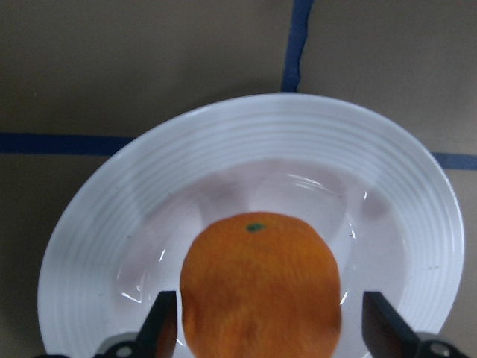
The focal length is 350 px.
distance from fingertips to the round white plate at (x=322, y=160) (inches)? No need to be exact. Answer in a sentence.
Answer:
From the end effector fingertips to the round white plate at (x=322, y=160) it is 3 inches.
Move the jaws to point at the orange at (x=261, y=279): how far each way (inches)? No need to be exact. Answer in a sentence.
Answer:
Along its own axes, the gripper should go toward the orange at (x=261, y=279) by 0 inches left and 1 inch up.
Looking at this photo, what's the depth of the orange at (x=261, y=279) (inches)? No need to be exact. Answer in a sentence.
Answer:
The depth at the orange at (x=261, y=279) is 5 inches.
